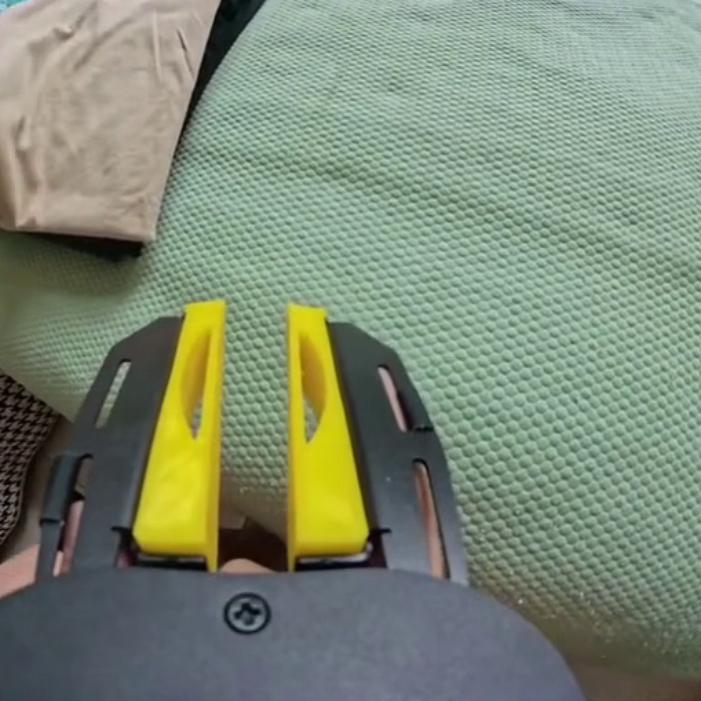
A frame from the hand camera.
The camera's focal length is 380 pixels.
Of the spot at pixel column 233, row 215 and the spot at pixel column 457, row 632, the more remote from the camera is the spot at pixel column 233, row 215.
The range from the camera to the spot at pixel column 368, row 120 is twenty-seven centimetres.
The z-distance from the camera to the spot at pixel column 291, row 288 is twenty-four centimetres.
